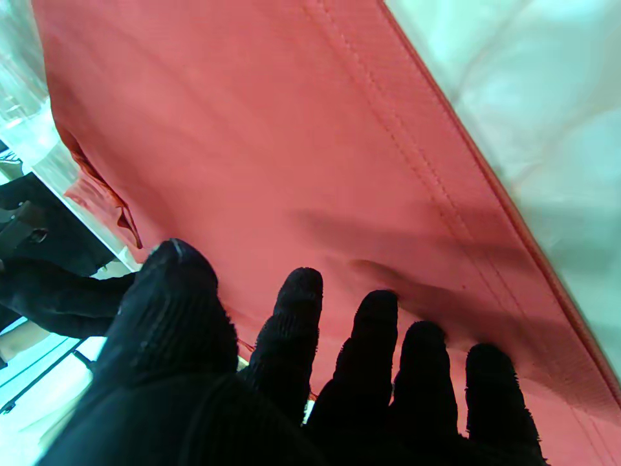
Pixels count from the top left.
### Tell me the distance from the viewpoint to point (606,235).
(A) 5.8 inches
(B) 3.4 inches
(B)

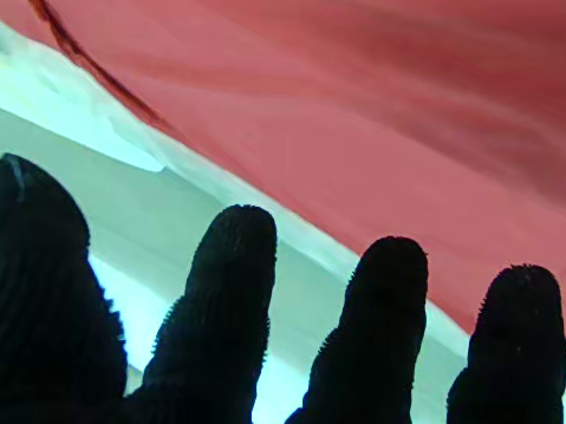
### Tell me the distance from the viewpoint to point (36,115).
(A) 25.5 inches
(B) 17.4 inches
(A)

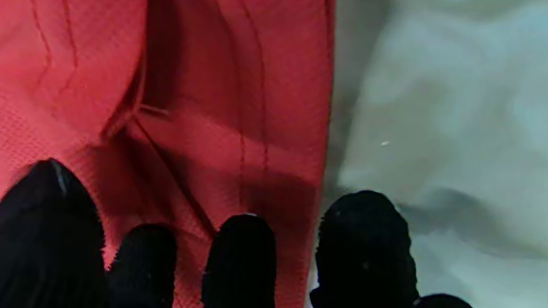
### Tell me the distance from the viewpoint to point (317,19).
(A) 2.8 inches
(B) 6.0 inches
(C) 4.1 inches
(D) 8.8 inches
(C)

